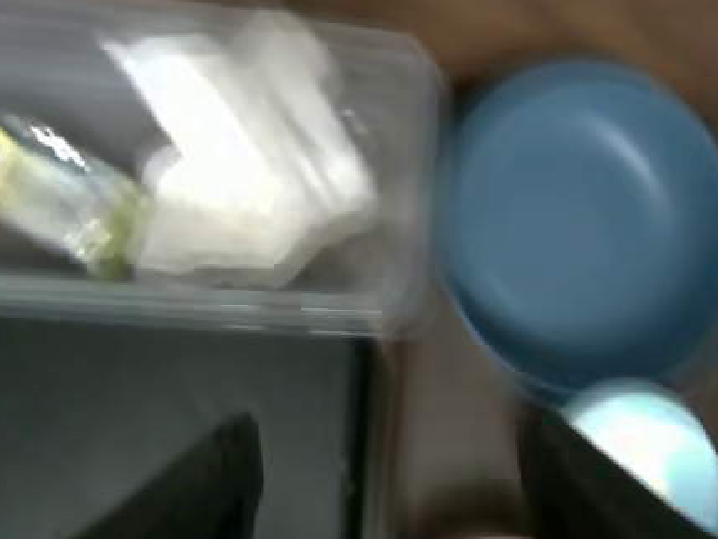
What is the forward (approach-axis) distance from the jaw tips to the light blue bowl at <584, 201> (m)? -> 0.280
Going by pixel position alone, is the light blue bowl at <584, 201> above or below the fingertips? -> Above
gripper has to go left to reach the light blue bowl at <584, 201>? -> No
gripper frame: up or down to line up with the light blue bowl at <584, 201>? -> down
